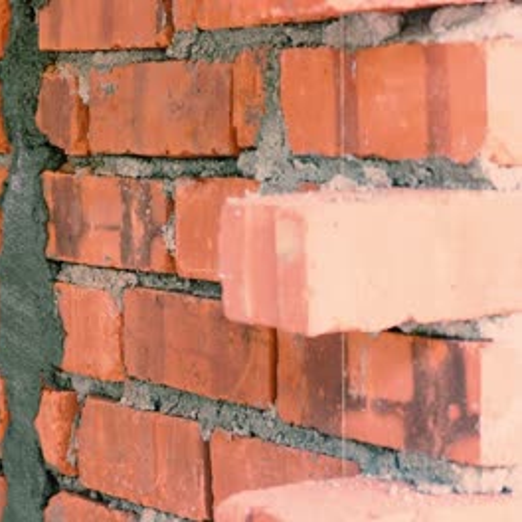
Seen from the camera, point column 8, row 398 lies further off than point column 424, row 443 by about 0.42 meters.
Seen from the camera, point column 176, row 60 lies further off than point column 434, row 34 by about 0.21 meters.
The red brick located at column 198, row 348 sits 1.60 meters from the camera.
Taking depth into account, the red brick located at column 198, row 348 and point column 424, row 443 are 0.23 meters apart.
